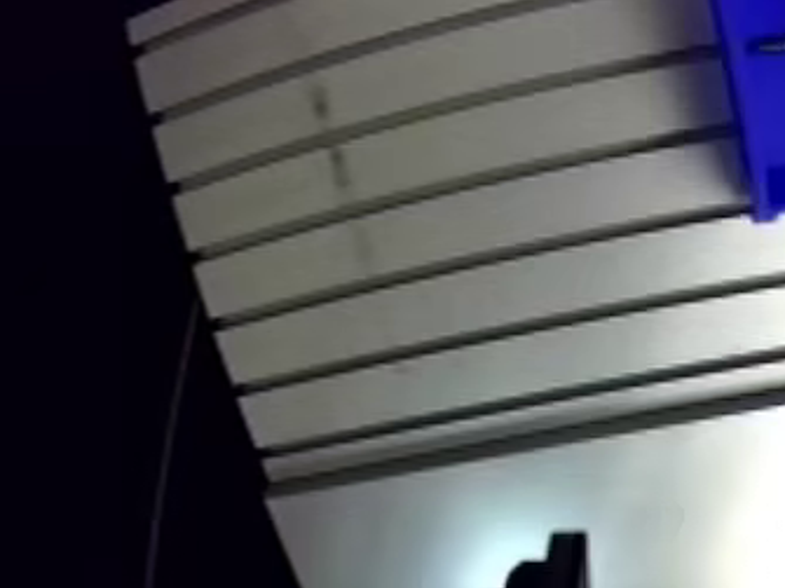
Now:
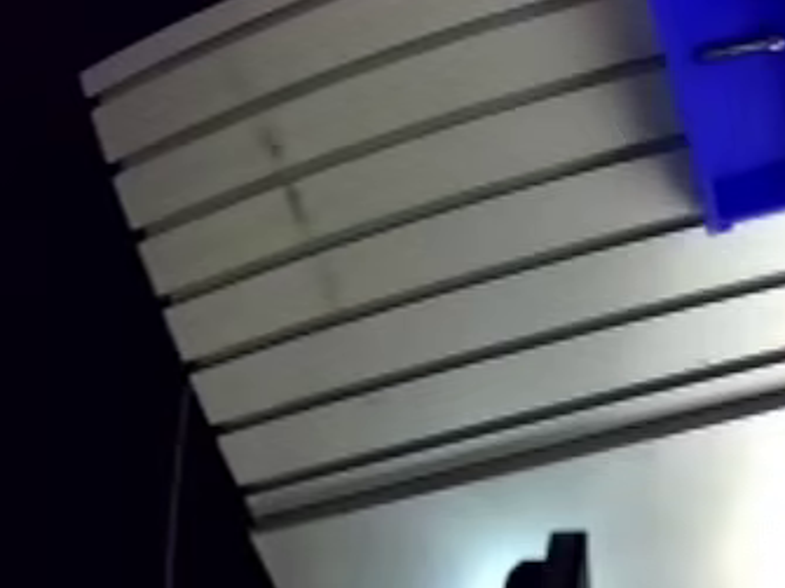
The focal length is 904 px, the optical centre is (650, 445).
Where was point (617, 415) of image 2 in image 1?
[641, 399]
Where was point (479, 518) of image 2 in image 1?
[496, 494]
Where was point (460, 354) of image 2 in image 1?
[492, 328]
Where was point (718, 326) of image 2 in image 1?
[753, 316]
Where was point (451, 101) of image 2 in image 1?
[504, 75]
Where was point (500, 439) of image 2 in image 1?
[526, 415]
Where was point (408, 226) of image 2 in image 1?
[452, 195]
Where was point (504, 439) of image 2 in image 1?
[531, 415]
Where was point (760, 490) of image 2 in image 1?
[781, 481]
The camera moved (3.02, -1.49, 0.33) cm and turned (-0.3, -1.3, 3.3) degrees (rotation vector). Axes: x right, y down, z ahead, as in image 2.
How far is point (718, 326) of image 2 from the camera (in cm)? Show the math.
Same point in image 1: (753, 316)
Lens distortion: small
Corrected for the turn = (753, 316) rotated by (0.3, 1.3, -3.3) degrees = (766, 304)
Parallax in x = 766 − 718 = 48 px
Pixels from centre = 766 − 650 = 116 px
Depth = (focal length × move right − pixels from centre × move ahead) / parallax = (904 × 3.02 − 116 × 0.33) / 48 = (2730.08 − 38.28) / 48 = 2691.8 / 48 = 56.1 cm
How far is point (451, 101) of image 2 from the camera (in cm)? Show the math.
Same point in image 1: (504, 75)
Lens distortion: too large to triangulate
Depth by eye ≈ 50.1 cm
